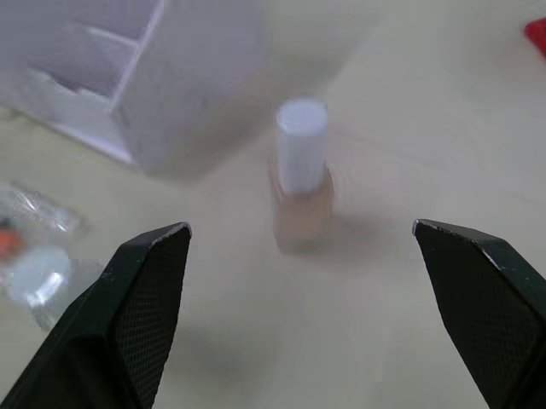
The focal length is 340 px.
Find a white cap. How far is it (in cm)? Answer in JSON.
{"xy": [302, 118], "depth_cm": 14.5}
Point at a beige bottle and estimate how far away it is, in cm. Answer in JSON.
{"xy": [302, 185], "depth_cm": 17.3}
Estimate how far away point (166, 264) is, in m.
0.081
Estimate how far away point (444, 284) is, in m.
0.086
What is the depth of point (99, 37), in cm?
25.8
